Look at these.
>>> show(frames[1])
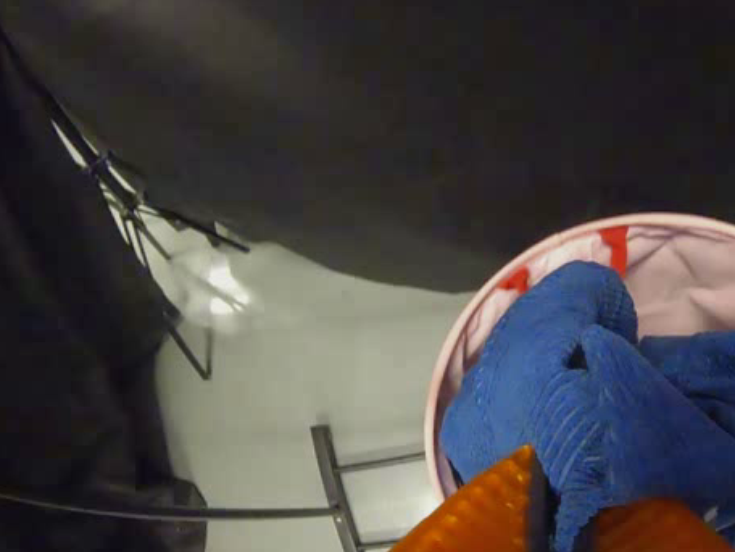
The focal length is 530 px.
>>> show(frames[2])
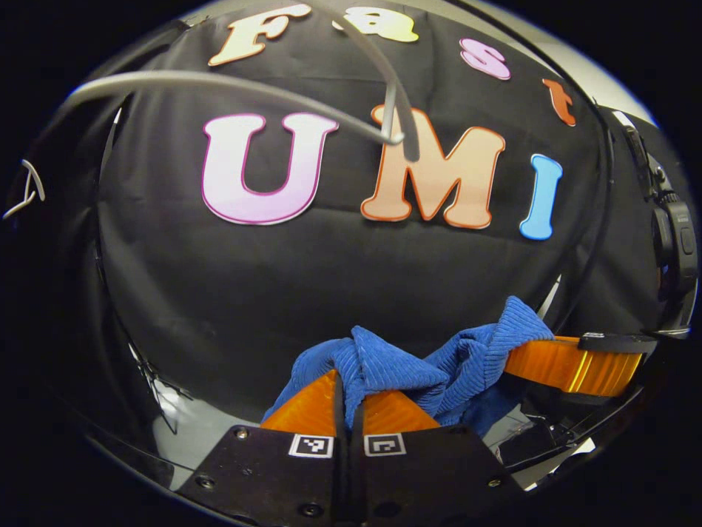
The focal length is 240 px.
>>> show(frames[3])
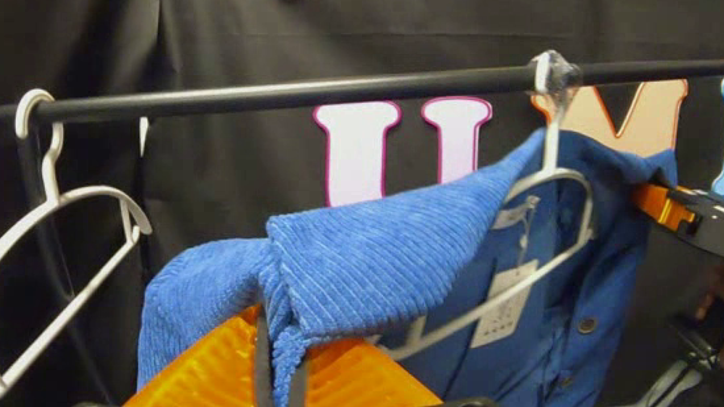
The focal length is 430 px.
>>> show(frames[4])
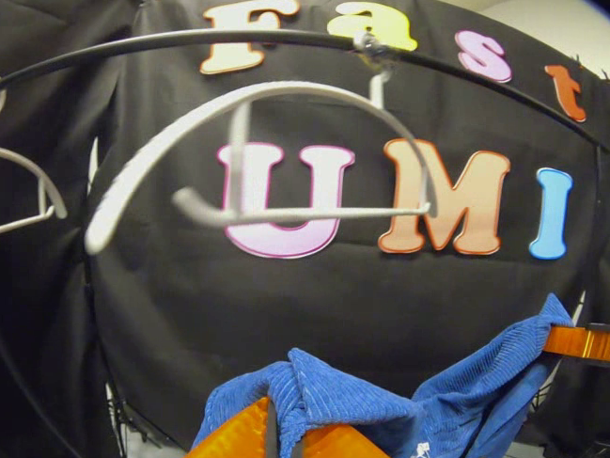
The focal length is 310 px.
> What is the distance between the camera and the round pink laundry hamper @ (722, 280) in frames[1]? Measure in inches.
16.0 inches
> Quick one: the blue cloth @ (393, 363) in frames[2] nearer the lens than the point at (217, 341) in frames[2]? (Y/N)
Y
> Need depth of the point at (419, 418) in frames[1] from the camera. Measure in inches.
32.9 inches
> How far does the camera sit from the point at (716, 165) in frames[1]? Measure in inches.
19.2 inches
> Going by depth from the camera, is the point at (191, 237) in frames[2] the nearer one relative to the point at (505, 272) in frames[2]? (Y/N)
Y
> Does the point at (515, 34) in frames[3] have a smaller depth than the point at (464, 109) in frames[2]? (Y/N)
N
